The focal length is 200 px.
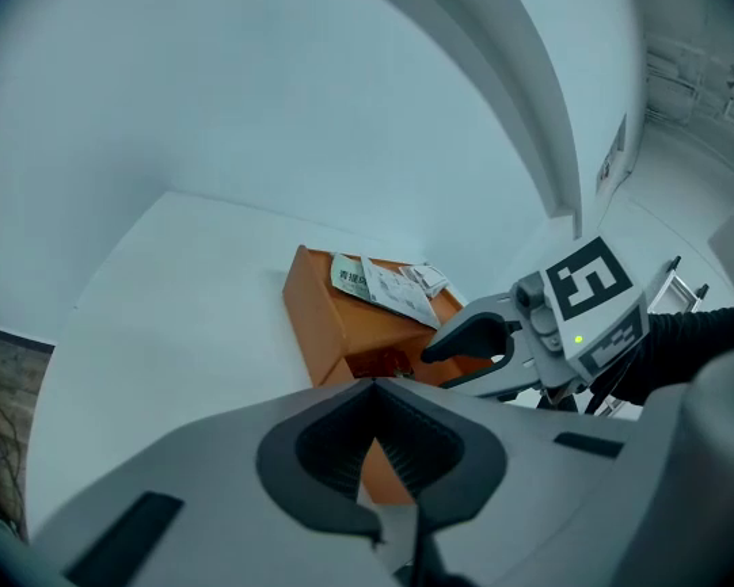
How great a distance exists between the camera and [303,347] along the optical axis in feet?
0.724

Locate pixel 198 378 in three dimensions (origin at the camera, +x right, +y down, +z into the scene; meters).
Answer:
(-0.147, 0.077, 0.147)

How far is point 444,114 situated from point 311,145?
373 millimetres

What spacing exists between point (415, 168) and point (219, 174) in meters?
0.498

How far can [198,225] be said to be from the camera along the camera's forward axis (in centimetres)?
28.4

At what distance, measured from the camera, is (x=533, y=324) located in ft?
0.451

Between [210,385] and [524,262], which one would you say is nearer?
[210,385]

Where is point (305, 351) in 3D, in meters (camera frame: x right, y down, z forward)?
(-0.066, 0.064, 0.216)

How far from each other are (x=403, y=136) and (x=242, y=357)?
572 mm

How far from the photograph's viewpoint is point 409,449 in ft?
0.253

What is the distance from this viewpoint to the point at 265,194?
415 millimetres

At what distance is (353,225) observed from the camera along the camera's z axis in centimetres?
57.2

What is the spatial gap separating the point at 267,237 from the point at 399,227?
0.421 metres

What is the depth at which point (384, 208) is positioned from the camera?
569 mm

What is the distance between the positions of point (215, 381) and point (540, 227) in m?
1.606

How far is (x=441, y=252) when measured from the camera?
81.7cm

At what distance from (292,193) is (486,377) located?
1.659 ft

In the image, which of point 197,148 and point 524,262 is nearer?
point 197,148

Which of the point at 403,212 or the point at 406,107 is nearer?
the point at 406,107

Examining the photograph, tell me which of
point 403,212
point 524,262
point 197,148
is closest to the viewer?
point 197,148

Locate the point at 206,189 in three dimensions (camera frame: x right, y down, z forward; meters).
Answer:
(-0.349, -0.220, 0.347)

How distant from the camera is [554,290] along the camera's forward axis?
0.397ft

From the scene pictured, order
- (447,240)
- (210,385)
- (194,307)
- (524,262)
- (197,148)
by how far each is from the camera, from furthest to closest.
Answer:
1. (524,262)
2. (447,240)
3. (197,148)
4. (194,307)
5. (210,385)
